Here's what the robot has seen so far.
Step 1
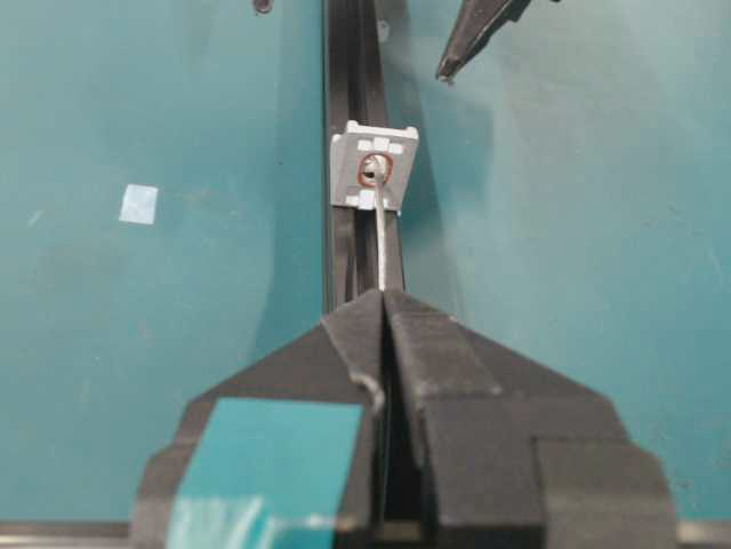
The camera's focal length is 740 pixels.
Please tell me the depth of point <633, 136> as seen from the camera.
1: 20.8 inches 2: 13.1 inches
2
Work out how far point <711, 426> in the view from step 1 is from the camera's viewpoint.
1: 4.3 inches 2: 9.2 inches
2
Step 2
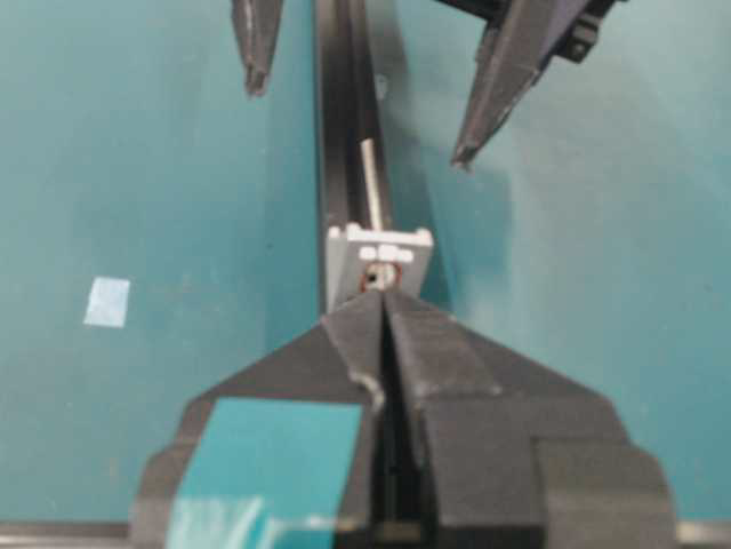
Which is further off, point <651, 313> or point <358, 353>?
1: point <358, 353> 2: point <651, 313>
2
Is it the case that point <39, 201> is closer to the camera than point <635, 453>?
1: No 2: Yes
1
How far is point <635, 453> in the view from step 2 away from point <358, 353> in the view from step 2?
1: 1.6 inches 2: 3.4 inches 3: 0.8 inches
1
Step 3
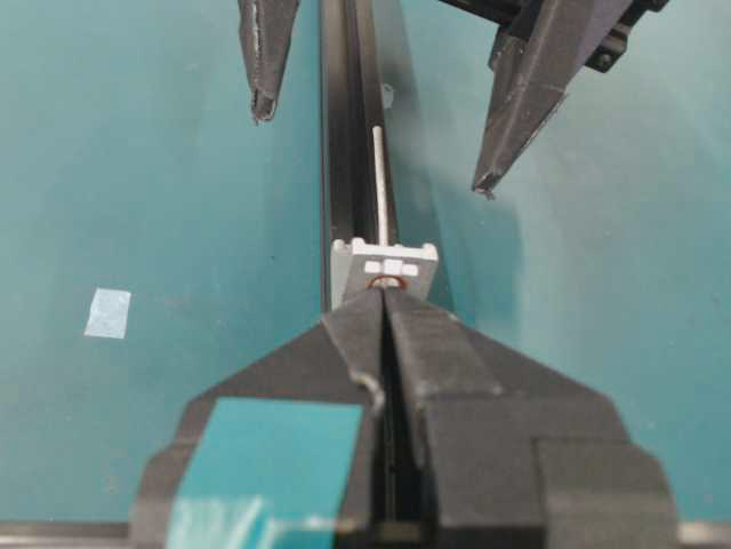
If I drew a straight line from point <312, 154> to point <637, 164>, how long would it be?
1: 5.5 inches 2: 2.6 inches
1
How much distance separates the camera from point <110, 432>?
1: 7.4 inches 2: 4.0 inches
1
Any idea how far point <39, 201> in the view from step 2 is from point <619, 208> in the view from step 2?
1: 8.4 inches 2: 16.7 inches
1
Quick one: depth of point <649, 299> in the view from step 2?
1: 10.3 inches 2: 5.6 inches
1
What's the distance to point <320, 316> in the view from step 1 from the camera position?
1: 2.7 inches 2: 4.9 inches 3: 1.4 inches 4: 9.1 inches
4
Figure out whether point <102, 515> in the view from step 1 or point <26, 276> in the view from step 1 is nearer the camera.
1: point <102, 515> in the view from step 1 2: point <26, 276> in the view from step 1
1
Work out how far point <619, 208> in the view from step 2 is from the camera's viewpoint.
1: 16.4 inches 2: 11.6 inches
2
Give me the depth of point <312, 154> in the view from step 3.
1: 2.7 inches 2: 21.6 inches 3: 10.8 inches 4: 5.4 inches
3
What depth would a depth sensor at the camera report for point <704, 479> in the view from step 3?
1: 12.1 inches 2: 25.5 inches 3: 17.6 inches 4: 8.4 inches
4
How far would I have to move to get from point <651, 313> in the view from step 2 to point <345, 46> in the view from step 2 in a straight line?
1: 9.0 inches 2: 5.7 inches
2
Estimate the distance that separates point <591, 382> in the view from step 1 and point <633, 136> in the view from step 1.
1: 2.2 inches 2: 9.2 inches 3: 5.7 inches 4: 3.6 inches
3
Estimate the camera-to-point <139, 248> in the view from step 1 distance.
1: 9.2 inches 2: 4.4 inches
1
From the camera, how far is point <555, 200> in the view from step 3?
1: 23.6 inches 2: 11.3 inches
2
